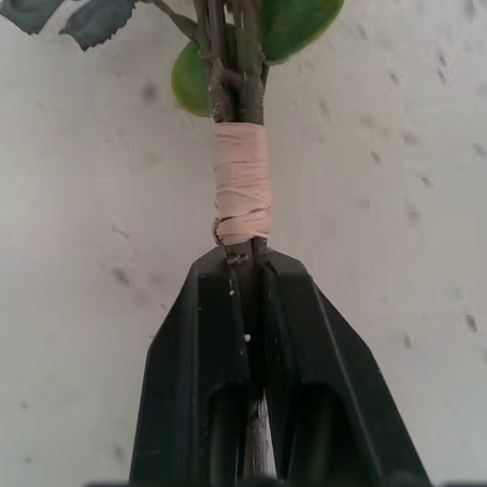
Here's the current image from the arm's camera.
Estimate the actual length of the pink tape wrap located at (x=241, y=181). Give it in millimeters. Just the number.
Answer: 26
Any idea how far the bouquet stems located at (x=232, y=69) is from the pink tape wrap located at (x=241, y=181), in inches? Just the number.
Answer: 1.0
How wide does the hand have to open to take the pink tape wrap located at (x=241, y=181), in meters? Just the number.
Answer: 0.011
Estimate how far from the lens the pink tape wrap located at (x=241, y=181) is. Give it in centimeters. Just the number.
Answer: 9.3
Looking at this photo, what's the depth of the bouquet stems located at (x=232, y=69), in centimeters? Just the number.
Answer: 9.4
